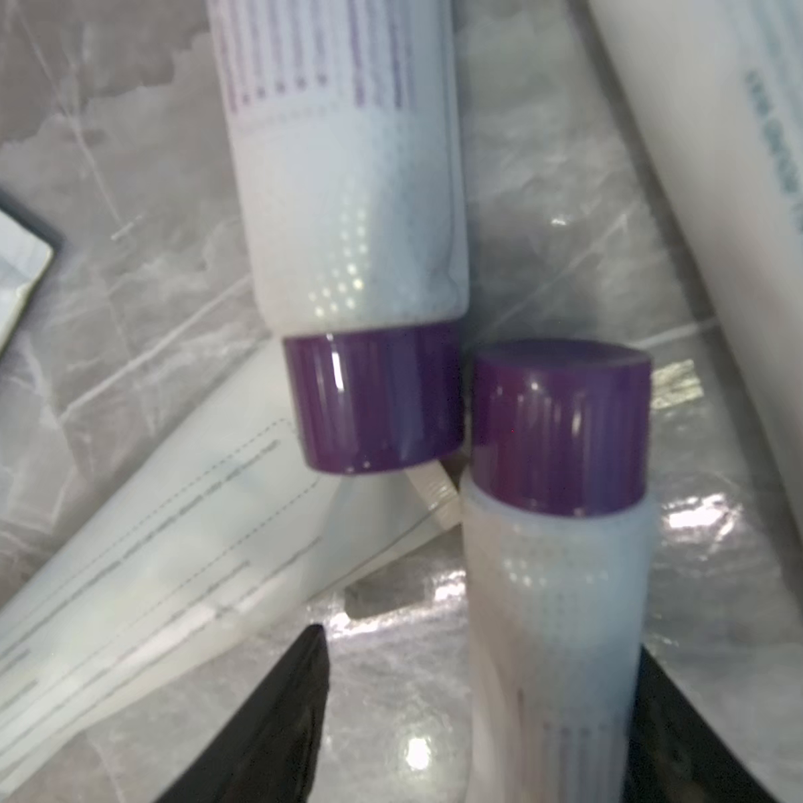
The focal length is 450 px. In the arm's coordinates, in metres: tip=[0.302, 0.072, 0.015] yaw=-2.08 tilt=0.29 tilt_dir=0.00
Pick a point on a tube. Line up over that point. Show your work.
Tube: at (338, 81)
Where the gripper would land: (472, 634)
Error right in the picture: about -0.015 m
Error up in the picture: about 0.095 m
Picture right, in the arm's axes = (cos(yaw), sin(yaw)) = (cos(-2.08), sin(-2.08)) = (-0.487, -0.873)
Picture up, in the arm's axes = (-sin(yaw), cos(yaw)) = (0.873, -0.487)
Move = error right * picture right + error up * picture up = -0.015 * (-0.487, -0.873) + 0.095 * (0.873, -0.487) = (0.090, -0.033) m
Target = tip + move = (0.302, 0.072) + (0.090, -0.033) = (0.392, 0.039) m
Distance to move = sqrt(0.090^2 + (-0.033)^2) = 0.096 m
Already lined up (within 0.02 m)? 0.096 >= 0.02, so no
